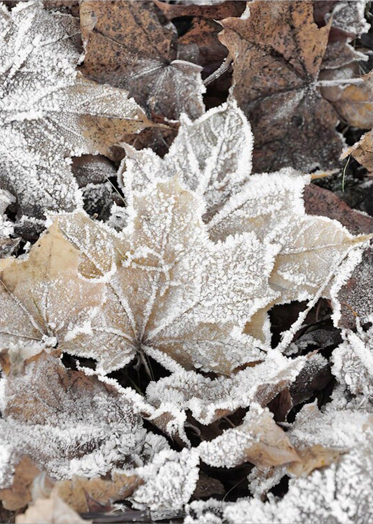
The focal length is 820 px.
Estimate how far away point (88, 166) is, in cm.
45.6
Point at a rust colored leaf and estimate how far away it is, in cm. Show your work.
Pixel: (96, 490)
Edge pixels: (58, 494), (141, 483)
Size in the image = √((141 - 58)² + (494 - 483)²) = 84 px
Actual size ≈ 3.6 cm
Distance = focal length · actual size / size in the image = 820 · 3.6 / 84 = 35.1 cm
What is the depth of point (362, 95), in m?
0.50
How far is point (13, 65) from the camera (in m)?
0.43
